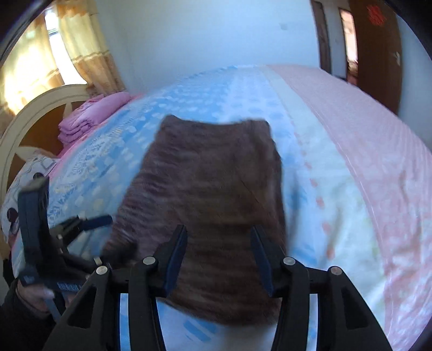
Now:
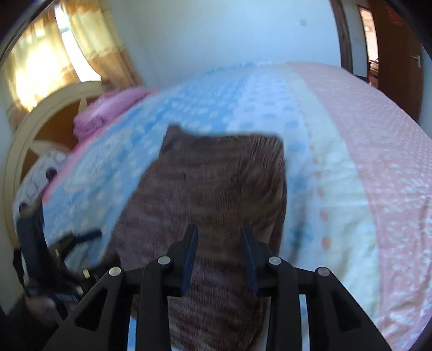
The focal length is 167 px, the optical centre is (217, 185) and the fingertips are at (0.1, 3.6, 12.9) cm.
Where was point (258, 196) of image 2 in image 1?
[257, 169]
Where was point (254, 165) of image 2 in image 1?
[248, 144]
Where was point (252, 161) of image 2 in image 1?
[246, 141]
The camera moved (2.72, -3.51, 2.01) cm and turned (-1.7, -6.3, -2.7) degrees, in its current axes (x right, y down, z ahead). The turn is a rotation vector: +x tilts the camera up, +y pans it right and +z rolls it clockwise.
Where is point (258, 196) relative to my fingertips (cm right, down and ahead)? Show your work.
Match in image 1: (257, 169)
Lens distortion: small
With the camera's turn undone = (257, 169) rotated by (1.7, 6.3, 2.7) degrees = (278, 166)
Parallax in y = 166 - 196 = -30 px
Pixels from centre = 166 - 185 = -19 px
Depth = (focal length * move down - pixels from centre * move ahead) / parallax = (167 * (-3.51) - (-19) * 2.01) / (-30) = (-586.17 - (-38.19)) / (-30) = -547.98 / (-30) = 18.3 cm
Right of the camera = (x - centre x) * depth / focal length = (258 - 217) * 18.3 / 167 = 4.5 cm
Down from the camera = (y - centre y) * depth / focal length = (196 - 185) * 18.3 / 167 = 1.2 cm
Offset = (right, down, depth) - fingertips = (4.5, 1.2, 18.3) - (0.1, 3.6, 12.9) = (4.4, -2.4, 5.4) cm
If I closed now, would that point be between the fingertips? no
